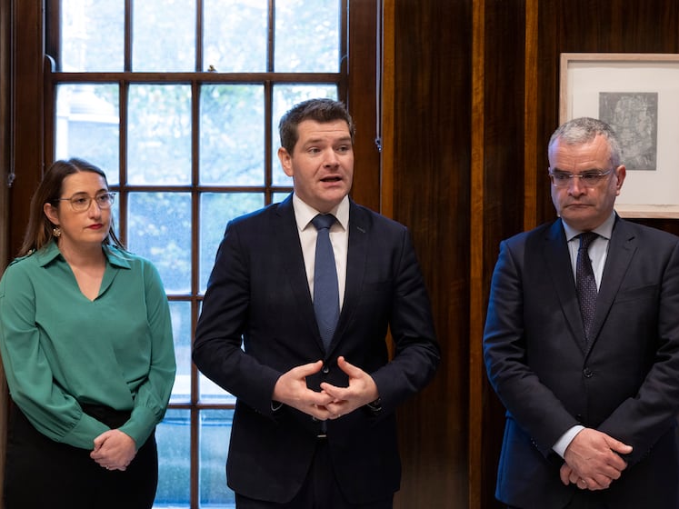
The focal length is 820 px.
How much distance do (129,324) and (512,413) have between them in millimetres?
1153

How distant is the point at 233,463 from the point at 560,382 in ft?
3.01

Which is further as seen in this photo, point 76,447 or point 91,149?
point 91,149

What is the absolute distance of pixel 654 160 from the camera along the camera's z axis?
293cm

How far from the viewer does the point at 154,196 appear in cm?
326

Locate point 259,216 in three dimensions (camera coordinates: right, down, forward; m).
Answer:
(-0.23, -0.11, 2.38)

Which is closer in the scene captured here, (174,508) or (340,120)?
(340,120)

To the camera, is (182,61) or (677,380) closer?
(677,380)

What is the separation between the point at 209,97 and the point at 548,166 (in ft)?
4.37

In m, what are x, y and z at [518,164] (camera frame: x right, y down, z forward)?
(0.65, -0.32, 2.98)

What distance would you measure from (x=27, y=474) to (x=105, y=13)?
71.2 inches

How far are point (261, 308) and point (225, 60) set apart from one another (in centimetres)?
134

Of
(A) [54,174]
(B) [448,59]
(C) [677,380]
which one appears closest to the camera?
(C) [677,380]

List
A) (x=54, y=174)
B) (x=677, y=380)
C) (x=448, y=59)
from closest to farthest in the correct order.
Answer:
(x=677, y=380) < (x=54, y=174) < (x=448, y=59)

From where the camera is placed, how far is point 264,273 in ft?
7.49

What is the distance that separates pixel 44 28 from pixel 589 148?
7.09ft

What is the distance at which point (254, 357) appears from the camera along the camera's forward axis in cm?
227

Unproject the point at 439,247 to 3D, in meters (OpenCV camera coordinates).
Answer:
(0.37, -0.03, 3.02)

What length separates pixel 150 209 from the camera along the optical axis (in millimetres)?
3267

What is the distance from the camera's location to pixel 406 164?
3017 mm

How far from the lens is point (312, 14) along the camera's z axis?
3226mm

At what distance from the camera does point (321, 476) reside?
7.22ft

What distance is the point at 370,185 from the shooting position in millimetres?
3171
